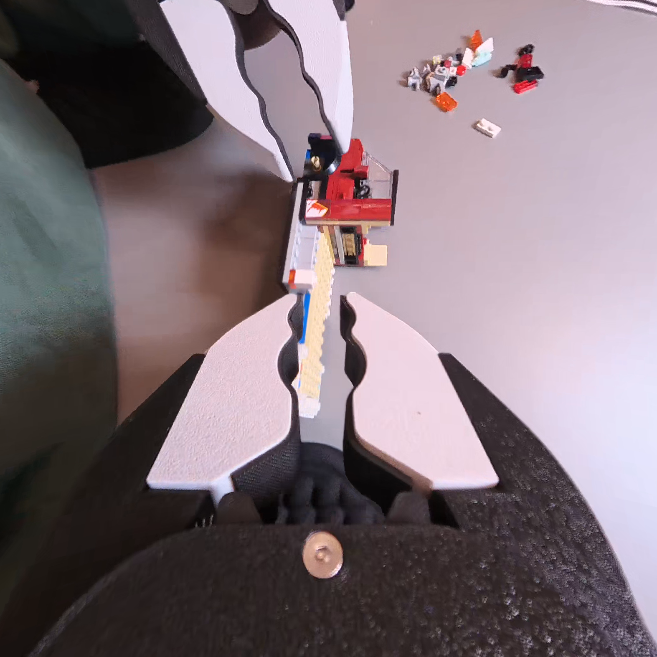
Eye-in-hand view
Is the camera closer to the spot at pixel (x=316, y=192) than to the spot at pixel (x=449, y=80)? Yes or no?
yes
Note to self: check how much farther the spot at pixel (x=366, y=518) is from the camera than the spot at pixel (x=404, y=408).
~109 mm
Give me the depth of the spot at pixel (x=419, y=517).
~59 mm
